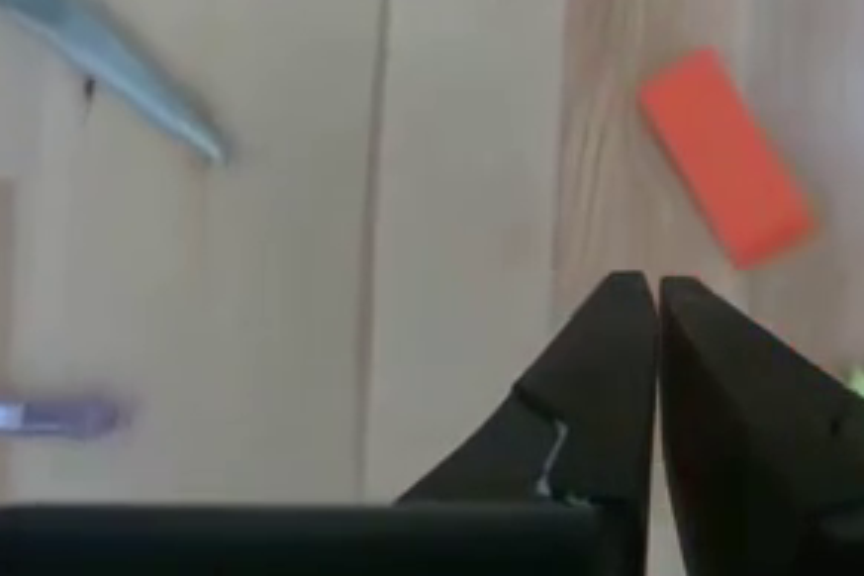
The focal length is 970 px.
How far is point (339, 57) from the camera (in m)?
0.239
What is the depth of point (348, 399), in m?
0.239
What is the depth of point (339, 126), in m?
0.239
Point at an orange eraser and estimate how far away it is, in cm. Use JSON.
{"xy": [728, 161], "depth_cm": 22.3}
